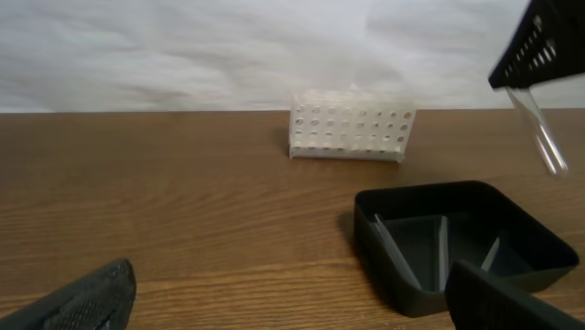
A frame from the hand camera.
Comparing the point at <373, 173> with the point at <477, 140>, the object at greater depth is the point at <477, 140>.
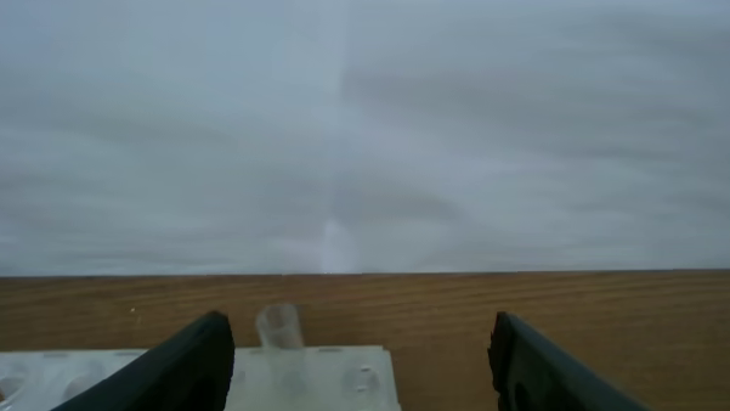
Comparing the point at <599, 62> with the point at <501, 265>, the object at greater depth is the point at <501, 265>.
